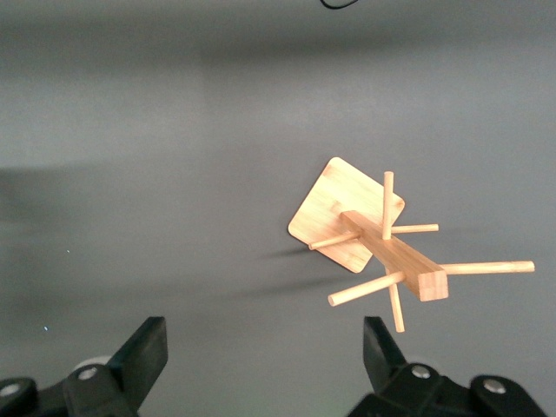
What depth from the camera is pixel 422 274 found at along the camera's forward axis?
0.950 feet

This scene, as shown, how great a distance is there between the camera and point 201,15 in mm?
573

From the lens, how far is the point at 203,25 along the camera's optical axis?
0.575m

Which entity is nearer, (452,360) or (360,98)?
(360,98)

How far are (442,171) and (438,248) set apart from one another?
5.75 inches

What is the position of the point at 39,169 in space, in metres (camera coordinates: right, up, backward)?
(-0.429, 0.071, -0.594)

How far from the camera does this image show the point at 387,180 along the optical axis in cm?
36.6

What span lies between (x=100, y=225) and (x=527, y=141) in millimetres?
802

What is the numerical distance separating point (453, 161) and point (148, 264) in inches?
23.50

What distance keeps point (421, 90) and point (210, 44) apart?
382mm

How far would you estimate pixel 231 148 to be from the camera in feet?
1.972

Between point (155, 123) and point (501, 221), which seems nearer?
point (155, 123)

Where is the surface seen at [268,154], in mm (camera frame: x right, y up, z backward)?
(-22, 100, -604)

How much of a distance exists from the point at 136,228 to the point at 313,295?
35.0 centimetres

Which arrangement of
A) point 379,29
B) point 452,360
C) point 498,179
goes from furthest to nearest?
point 452,360
point 498,179
point 379,29

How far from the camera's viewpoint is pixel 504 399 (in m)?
0.090

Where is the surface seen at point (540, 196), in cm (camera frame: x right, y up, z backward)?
(49.4, 2.5, -63.1)

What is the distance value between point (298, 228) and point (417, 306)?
281 millimetres

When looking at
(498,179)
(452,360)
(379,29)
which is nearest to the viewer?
(379,29)

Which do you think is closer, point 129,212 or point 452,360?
point 129,212

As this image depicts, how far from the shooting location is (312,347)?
65.1cm

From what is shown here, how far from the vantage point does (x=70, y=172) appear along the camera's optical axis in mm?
596

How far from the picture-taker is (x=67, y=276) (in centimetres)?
61.8
